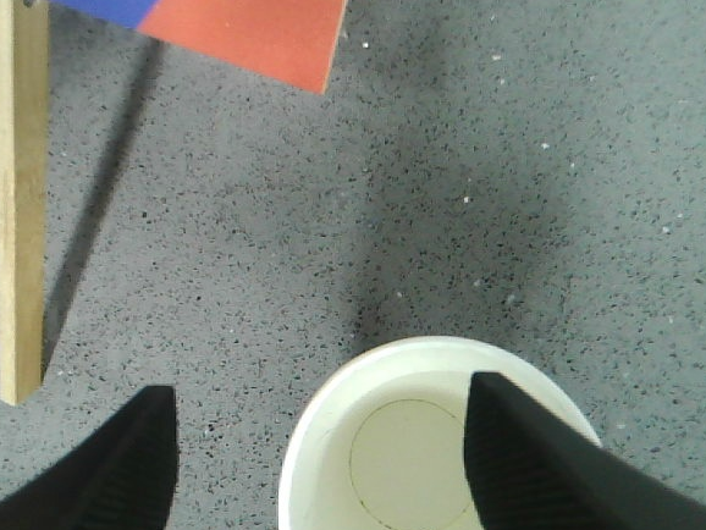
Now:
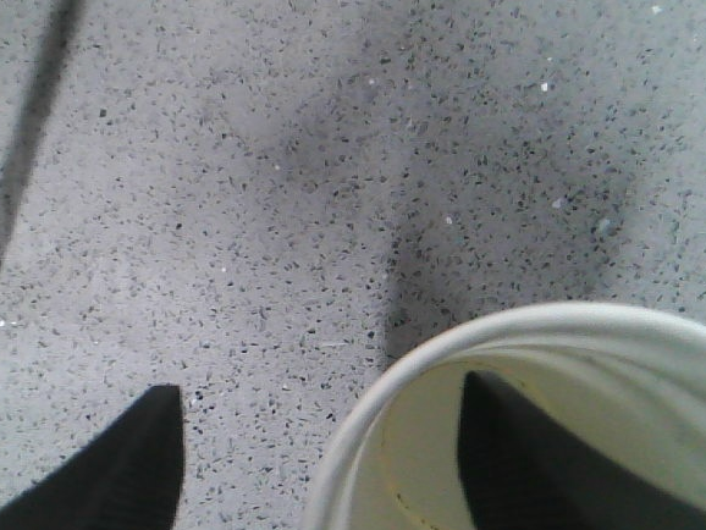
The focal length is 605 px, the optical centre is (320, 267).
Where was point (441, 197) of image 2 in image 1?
[393, 277]
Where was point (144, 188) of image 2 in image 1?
[173, 270]
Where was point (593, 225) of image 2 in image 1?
[503, 299]
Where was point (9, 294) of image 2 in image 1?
[67, 350]
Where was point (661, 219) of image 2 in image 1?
[552, 294]
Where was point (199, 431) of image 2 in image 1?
[210, 455]
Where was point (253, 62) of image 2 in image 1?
[256, 179]
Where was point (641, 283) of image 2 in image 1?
[539, 342]
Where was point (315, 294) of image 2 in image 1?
[300, 349]
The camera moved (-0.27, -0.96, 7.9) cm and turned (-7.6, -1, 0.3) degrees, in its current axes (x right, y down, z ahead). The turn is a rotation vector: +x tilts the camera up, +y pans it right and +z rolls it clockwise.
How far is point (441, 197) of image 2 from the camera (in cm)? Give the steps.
Match in image 1: (393, 277)
Lens distortion: small
With the camera's turn undone = (393, 277) rotated by (7.6, 1, -0.3) degrees = (404, 196)
Parallax in x = 404 - 441 = -37 px
Pixels from centre = 404 - 320 = 84 px
Depth = (focal length * move right - pixels from centre * move ahead) / parallax = (605 * (-0.27) - 84 * 7.9) / (-37) = (-163.35 - 663.6) / (-37) = -826.95 / (-37) = 22.4 cm
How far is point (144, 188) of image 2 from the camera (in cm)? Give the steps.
Match in image 1: (173, 270)
Lens distortion: small
With the camera's turn undone = (173, 270) rotated by (7.6, 1, -0.3) degrees = (183, 190)
Parallax in x = 183 - 144 = 39 px
Pixels from centre = 183 - 320 = -137 px
Depth = (focal length * move right - pixels from centre * move ahead) / parallax = (605 * (-0.27) - (-137) * 7.9) / 39 = (-163.35 - (-1082.3)) / 39 = 918.95 / 39 = 23.6 cm
